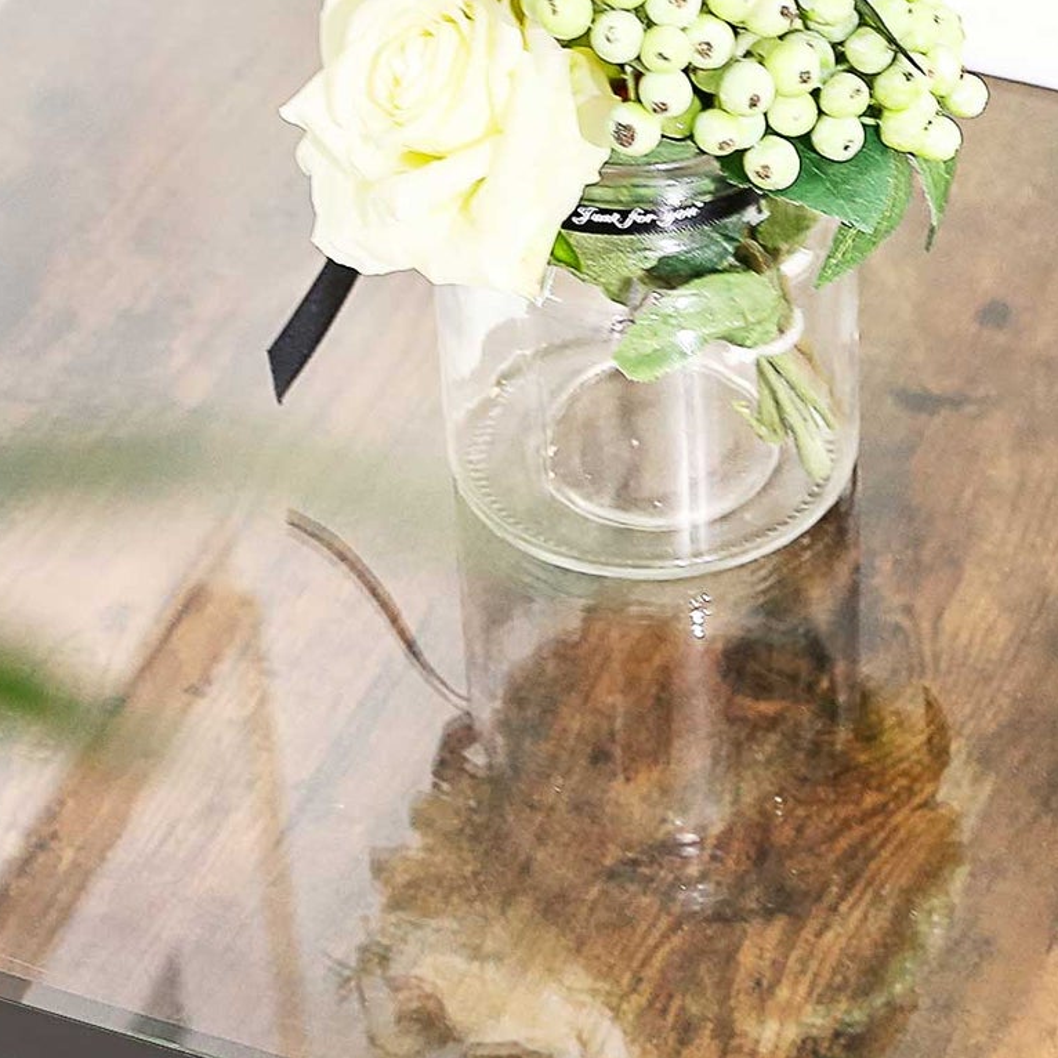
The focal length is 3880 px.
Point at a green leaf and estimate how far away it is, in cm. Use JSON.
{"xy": [699, 321], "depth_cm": 90.7}
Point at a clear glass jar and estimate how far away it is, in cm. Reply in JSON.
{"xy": [671, 427], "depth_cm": 100.0}
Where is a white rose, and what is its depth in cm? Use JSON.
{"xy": [444, 131], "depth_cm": 82.6}
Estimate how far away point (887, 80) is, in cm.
85.3
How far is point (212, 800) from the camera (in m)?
0.94
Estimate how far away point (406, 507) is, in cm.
101.6
